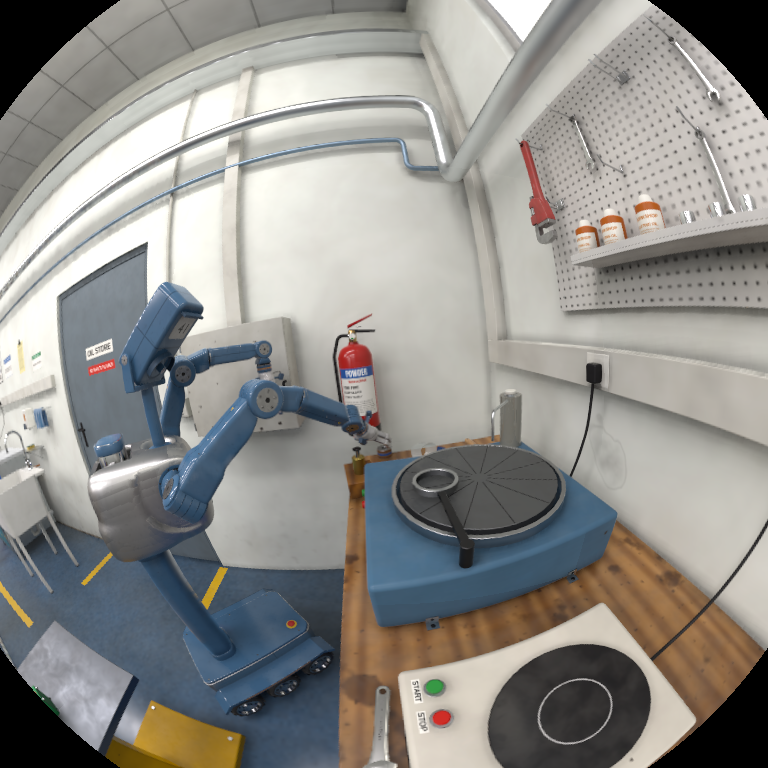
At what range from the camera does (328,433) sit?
1.332 metres

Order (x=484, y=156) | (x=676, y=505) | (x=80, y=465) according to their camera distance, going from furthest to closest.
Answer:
(x=80, y=465) → (x=484, y=156) → (x=676, y=505)

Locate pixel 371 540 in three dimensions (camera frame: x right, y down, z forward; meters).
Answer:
(-0.024, 0.298, 0.477)

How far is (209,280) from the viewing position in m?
1.156

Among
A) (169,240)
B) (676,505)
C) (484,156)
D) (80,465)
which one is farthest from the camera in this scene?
(80,465)

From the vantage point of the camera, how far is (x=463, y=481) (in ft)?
1.953

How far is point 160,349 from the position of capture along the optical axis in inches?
22.04

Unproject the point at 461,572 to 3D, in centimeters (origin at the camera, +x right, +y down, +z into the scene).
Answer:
(12.4, 30.3, 36.9)

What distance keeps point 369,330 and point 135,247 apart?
1.539 m

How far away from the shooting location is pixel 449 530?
0.453 m

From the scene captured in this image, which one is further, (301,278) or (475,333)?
(475,333)

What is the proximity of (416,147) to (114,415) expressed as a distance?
2.448 meters

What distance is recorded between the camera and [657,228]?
257mm

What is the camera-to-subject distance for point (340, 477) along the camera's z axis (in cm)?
137.7

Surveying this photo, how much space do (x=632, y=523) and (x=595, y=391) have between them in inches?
14.80

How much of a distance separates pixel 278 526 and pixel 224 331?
1.112m

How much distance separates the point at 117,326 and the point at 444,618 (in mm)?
2087

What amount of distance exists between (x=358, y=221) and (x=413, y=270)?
355mm

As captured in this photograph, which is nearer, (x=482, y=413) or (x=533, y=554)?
(x=533, y=554)

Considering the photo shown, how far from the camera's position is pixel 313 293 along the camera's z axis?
1214 mm

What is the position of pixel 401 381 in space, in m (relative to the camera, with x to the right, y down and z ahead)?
(0.082, -0.012, 1.313)

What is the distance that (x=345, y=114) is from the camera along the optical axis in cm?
103.4
